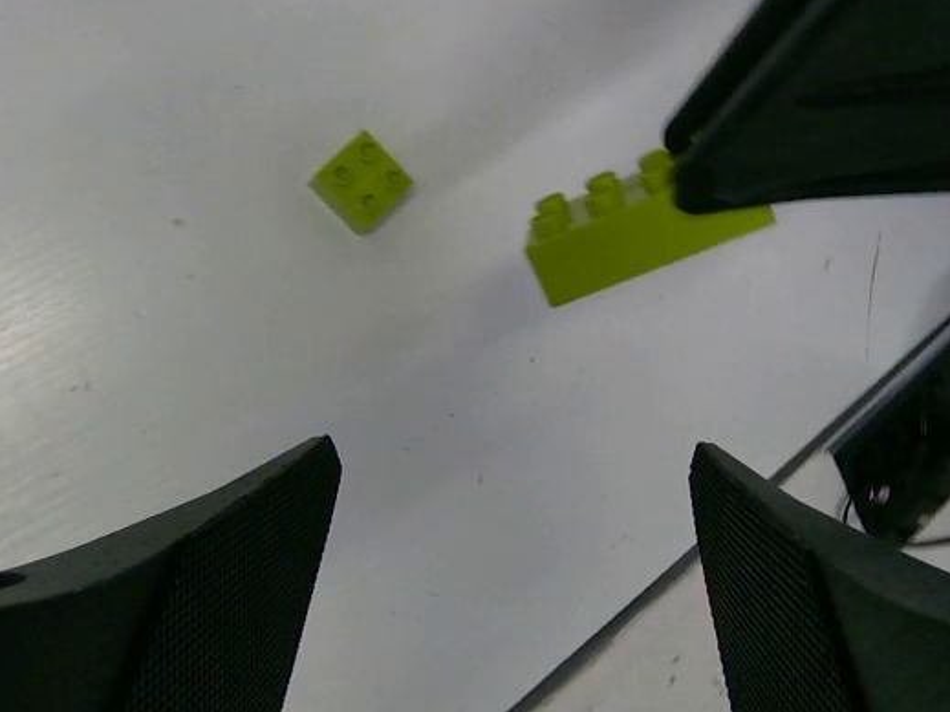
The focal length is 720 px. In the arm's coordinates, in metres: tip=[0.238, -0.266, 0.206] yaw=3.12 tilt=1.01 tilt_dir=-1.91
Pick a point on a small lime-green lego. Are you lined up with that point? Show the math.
Small lime-green lego: pixel (601, 238)
Where the gripper would land, going straight down: (333, 425)
Gap right in the picture ≈ 0.034 m
Gap up in the picture ≈ 0.053 m
Picture right, in the arm's axes = (cos(yaw), sin(yaw)) = (cos(3.12), sin(3.12)) = (-1.000, 0.022)
Picture up, in the arm's axes = (-sin(yaw), cos(yaw)) = (-0.022, -1.000)
Move = gap right × picture right + gap up × picture up = 0.034 × (-1.000, 0.022) + 0.053 × (-0.022, -1.000) = (-0.035, -0.052) m
Target = tip + move = (0.238, -0.266) + (-0.035, -0.052) = (0.203, -0.318) m
Length of the move = √((-0.035)² + (-0.052)²) = 0.063 m
Lined up (within 0.02 m)? 0.063 ≥ 0.02, so no
